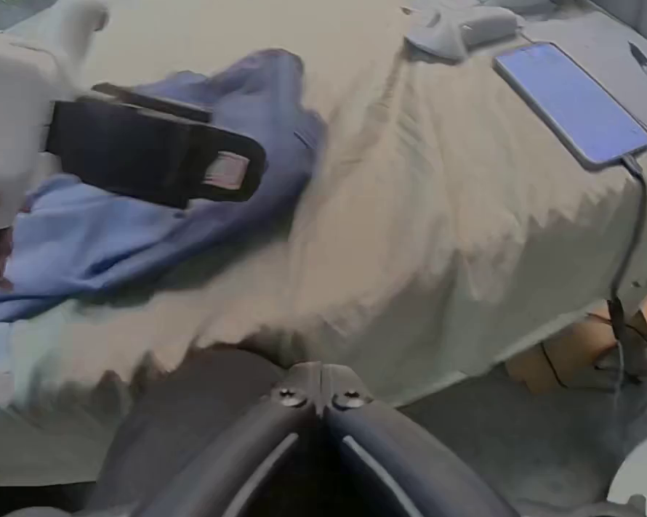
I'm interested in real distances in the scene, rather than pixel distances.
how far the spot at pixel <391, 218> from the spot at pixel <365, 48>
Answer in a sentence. The spot at pixel <391, 218> and the spot at pixel <365, 48> sit about 9.2in from each other.
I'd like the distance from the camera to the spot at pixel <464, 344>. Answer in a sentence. Measured from the camera, the spot at pixel <464, 344> is 11.3in away.
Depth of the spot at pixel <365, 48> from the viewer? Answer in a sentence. The image puts the spot at pixel <365, 48> at a depth of 15.7in.
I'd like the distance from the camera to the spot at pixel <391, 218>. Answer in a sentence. Seen from the camera, the spot at pixel <391, 218> lies at a depth of 10.6in.
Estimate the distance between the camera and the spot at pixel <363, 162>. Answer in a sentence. The camera sees the spot at pixel <363, 162> at a depth of 11.9in.
